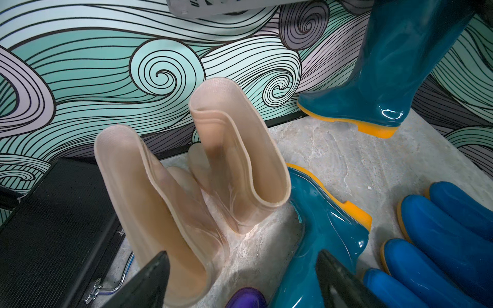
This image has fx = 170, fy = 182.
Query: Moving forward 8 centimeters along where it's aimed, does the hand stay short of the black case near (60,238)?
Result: Yes.
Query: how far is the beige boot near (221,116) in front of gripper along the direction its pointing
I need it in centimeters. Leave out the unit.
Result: 12.0
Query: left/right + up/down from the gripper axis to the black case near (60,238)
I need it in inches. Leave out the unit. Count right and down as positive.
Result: (-13.3, 7.1)
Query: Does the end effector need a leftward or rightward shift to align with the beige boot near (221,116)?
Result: left
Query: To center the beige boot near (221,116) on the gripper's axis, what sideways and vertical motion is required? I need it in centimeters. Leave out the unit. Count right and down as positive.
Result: (-2.3, -4.2)
